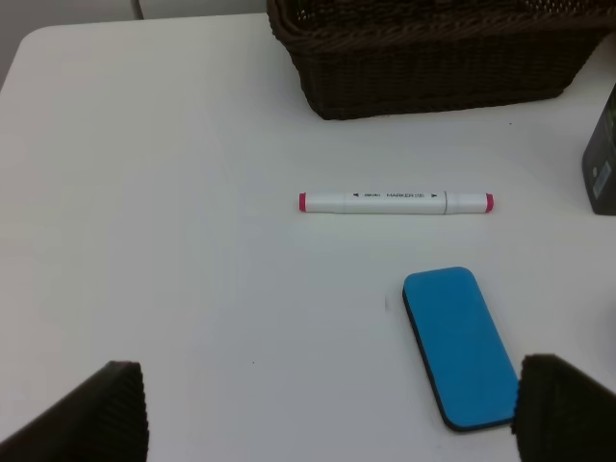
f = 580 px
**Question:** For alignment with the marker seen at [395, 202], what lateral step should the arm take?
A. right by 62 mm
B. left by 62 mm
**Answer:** A.

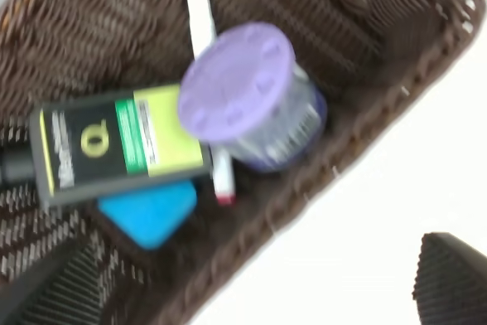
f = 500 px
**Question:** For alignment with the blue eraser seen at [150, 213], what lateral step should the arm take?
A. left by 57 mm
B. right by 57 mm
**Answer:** A.

